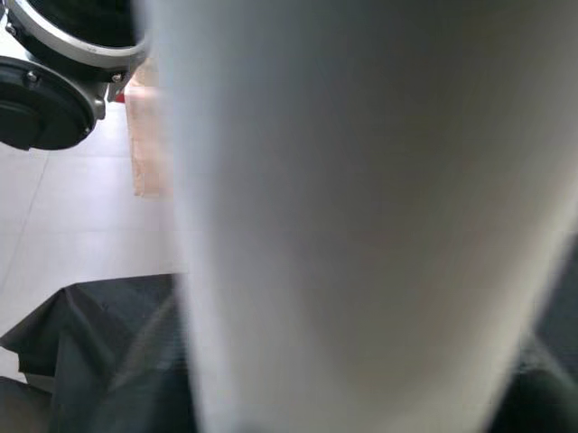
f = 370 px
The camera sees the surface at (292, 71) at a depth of 47 mm.
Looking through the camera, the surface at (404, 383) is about 61 mm away.
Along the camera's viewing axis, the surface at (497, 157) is 48 mm out.
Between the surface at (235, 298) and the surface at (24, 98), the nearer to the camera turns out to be the surface at (235, 298).
